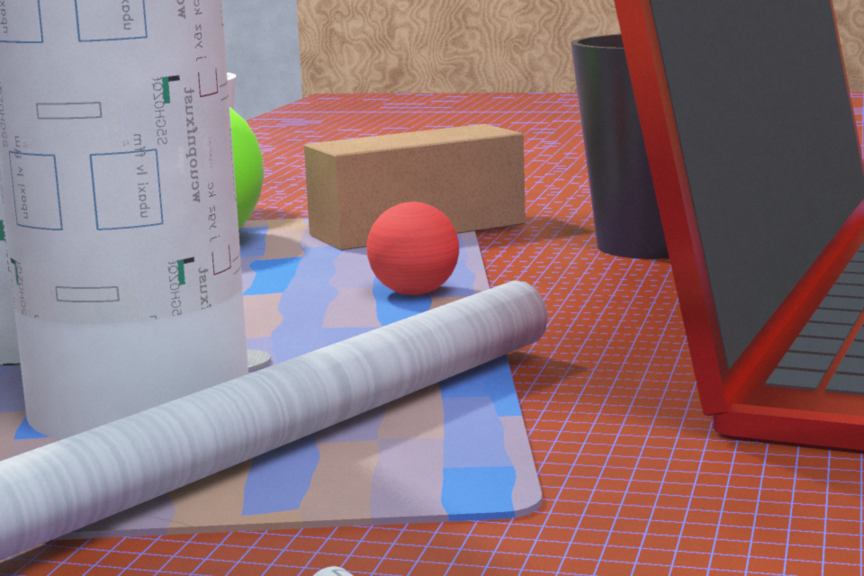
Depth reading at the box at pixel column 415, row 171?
74.5 centimetres
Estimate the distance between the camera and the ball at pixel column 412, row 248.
62.7 centimetres
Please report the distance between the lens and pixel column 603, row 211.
71.2 centimetres
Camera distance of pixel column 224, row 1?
314.5 centimetres
